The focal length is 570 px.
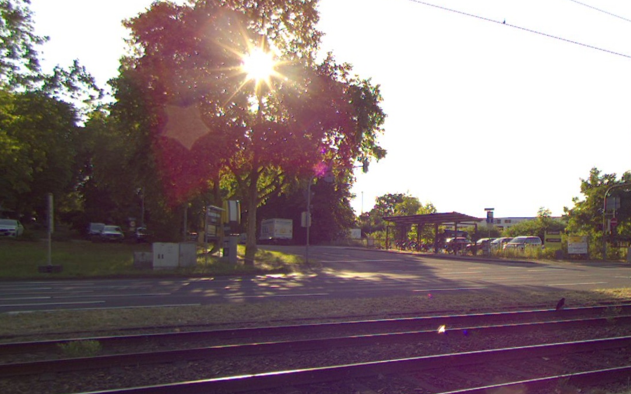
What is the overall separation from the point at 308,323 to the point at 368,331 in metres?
1.54

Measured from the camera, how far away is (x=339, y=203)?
255 feet

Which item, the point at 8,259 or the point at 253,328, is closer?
the point at 253,328

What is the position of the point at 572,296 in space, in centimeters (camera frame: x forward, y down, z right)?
(1357, 239, 642)

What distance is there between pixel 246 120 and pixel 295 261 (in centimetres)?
1129

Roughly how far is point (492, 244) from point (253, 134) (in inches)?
812

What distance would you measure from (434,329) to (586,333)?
98.2 inches

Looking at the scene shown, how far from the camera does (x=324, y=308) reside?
36.2ft

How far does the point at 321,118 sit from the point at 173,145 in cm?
988

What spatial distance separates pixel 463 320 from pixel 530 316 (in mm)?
2347

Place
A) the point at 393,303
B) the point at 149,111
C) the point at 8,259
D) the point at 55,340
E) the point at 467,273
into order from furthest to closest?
the point at 149,111 → the point at 8,259 → the point at 467,273 → the point at 393,303 → the point at 55,340

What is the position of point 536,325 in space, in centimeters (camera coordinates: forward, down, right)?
(982, 222, 396)

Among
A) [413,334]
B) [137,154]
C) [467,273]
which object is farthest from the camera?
[137,154]

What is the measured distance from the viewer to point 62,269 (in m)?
25.2

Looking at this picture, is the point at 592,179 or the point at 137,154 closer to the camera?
the point at 137,154

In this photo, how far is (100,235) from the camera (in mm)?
49845

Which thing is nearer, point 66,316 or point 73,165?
point 66,316

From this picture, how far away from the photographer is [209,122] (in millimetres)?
37852

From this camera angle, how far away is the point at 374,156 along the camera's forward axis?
49.1 metres

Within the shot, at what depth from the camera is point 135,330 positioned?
352 inches

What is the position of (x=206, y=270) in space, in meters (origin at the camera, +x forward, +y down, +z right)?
(26.99, 3.26, -4.92)

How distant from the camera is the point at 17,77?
27.8 meters

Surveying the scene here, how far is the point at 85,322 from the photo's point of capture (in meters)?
9.60
